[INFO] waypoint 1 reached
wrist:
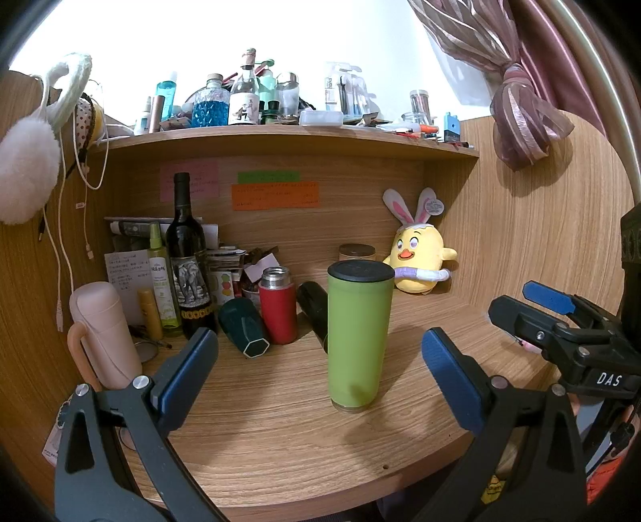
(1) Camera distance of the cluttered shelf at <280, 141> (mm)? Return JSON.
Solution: {"answer_mm": 376}
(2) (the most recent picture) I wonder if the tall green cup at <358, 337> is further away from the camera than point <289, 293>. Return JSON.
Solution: {"answer": false}
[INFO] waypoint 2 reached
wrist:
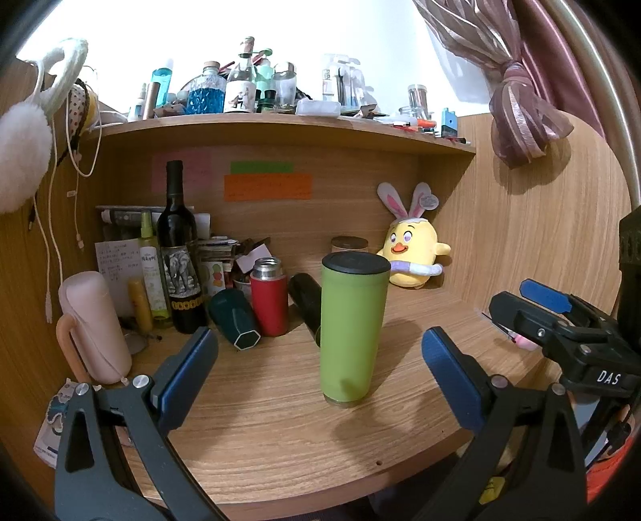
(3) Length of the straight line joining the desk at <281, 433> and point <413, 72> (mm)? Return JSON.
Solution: {"answer_mm": 915}
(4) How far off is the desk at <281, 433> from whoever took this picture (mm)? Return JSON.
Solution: {"answer_mm": 218}
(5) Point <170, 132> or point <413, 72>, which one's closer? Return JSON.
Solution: {"answer": "point <170, 132>"}
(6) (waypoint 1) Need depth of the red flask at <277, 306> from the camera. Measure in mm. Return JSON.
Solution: {"answer_mm": 381}
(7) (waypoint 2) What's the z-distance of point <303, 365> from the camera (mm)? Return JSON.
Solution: {"answer_mm": 335}
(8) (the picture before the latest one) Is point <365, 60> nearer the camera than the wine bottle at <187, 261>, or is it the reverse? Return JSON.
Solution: {"answer": "wine bottle at <187, 261>"}
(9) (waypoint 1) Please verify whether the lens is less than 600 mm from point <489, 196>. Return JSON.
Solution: {"answer": true}
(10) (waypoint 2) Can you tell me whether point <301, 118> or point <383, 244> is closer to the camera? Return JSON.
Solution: {"answer": "point <301, 118>"}
